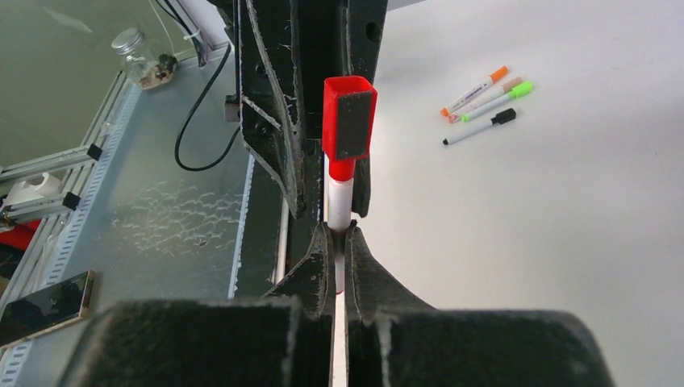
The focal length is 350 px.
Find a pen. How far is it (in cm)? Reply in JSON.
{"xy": [502, 72], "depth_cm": 52.1}
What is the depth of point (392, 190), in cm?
47.8
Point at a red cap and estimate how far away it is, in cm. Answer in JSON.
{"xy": [350, 94], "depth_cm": 9.3}
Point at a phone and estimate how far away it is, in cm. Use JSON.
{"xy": [56, 306], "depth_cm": 53.2}
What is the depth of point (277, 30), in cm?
14.2
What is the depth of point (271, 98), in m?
0.17
